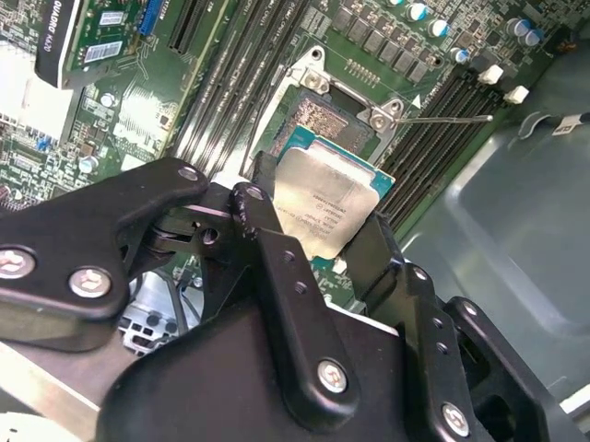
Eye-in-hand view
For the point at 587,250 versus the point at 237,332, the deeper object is the point at 587,250.
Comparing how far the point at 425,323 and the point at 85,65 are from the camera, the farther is the point at 85,65.
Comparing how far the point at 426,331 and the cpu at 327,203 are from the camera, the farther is the cpu at 327,203.
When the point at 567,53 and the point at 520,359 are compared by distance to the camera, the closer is the point at 520,359.
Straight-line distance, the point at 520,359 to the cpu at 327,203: 3 inches.
